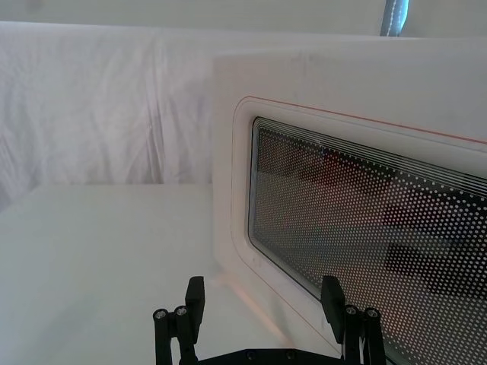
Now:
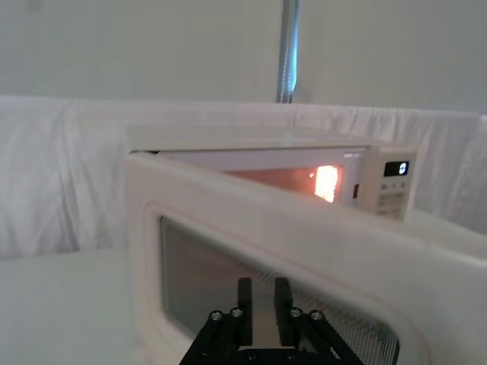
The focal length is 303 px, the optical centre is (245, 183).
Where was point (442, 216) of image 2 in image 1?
out of view
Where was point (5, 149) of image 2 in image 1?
[102, 78]
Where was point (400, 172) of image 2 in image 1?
out of view
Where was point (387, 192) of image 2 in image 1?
out of view
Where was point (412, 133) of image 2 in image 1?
out of view
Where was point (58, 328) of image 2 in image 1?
[140, 244]
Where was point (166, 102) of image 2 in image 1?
[256, 31]
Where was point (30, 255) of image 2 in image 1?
[121, 184]
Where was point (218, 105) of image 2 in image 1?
[314, 36]
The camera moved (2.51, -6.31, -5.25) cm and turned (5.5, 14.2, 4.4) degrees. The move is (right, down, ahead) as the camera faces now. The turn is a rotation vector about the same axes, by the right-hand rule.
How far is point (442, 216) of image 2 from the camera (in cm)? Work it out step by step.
Same point in image 1: out of view, so can't triangulate
Depth ≈ 108.9 cm
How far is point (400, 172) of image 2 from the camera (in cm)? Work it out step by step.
Same point in image 1: out of view, so can't triangulate
Depth ≈ 47.3 cm
